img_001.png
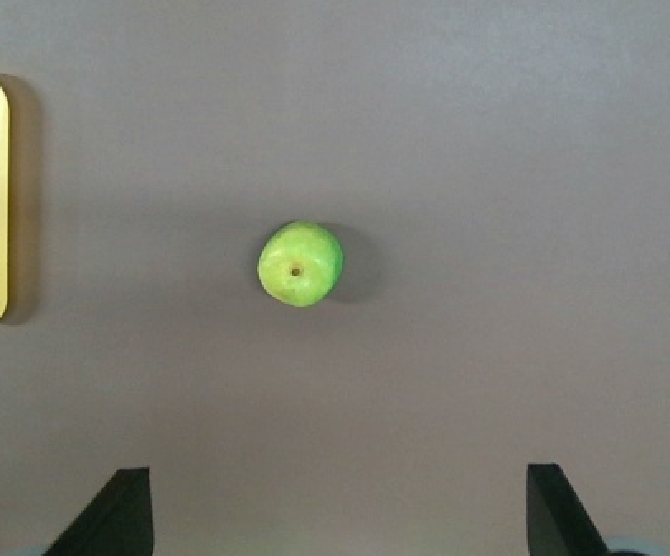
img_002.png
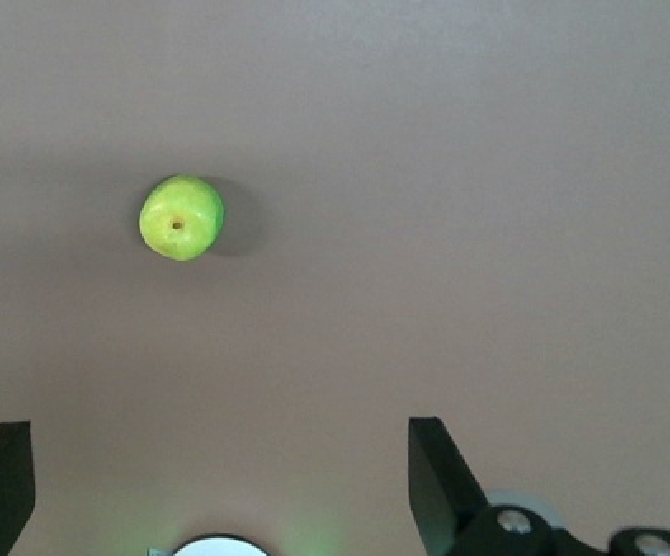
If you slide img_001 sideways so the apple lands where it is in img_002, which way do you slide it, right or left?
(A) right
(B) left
B
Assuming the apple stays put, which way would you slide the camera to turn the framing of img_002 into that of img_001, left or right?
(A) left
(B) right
A
